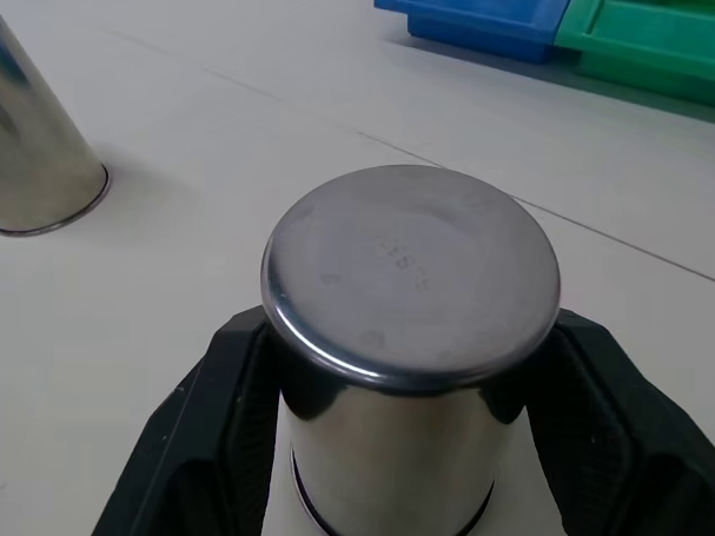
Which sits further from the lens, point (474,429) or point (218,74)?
point (218,74)

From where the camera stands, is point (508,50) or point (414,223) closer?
point (414,223)

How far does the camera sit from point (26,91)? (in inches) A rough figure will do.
7 inches

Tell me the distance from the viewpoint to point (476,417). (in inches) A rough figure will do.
3 inches

